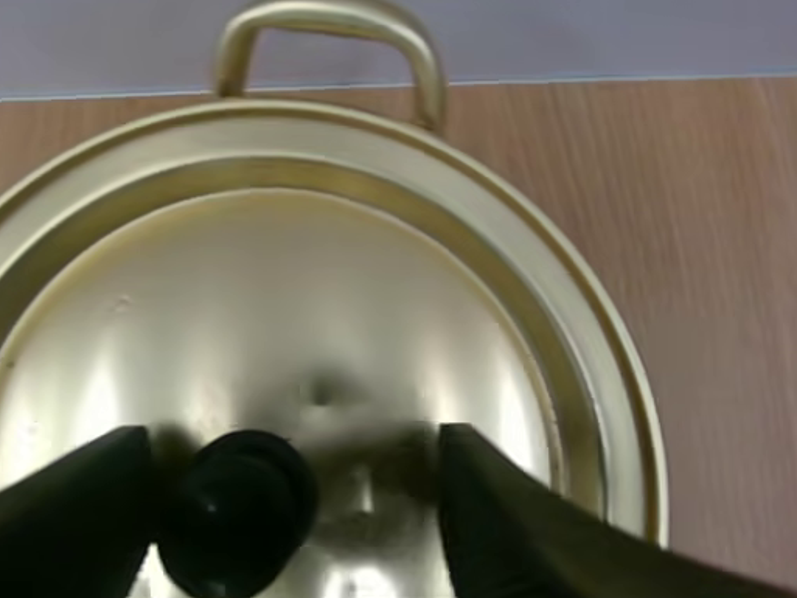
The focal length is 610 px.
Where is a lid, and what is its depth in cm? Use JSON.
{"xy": [303, 271], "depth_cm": 14.2}
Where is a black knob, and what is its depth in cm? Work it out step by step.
Position in the image: (236, 516)
Edges: (176, 583), (295, 450)
Size in pixels = √((295 − 176)² + (583 − 450)²) = 178 px
True size ≈ 3.4 cm
Depth = focal length × true size ÷ size in pixels = 610 × 3.4 ÷ 178 = 11.7 cm
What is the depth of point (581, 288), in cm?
13.3
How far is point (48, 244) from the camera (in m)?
0.133
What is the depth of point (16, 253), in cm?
13.1
